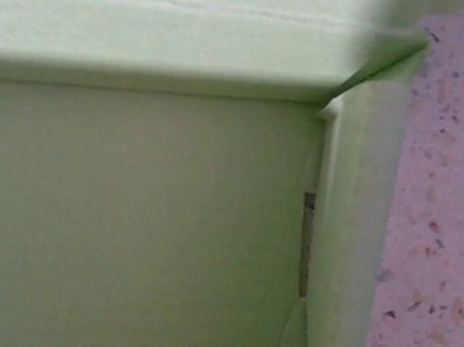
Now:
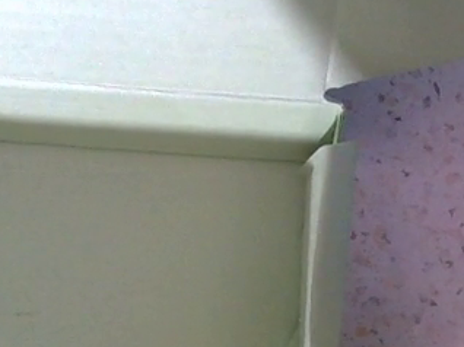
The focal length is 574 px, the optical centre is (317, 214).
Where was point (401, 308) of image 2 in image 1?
out of view
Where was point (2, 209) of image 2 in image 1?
out of view
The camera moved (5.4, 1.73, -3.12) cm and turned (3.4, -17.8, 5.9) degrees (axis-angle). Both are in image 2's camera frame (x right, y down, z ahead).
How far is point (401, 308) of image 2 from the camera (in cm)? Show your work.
Match in image 1: out of view, so can't triangulate
Depth by eye ≈ 13.9 cm
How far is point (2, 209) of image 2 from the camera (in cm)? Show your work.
Match in image 1: out of view, so can't triangulate
Depth by eye ≈ 13.4 cm
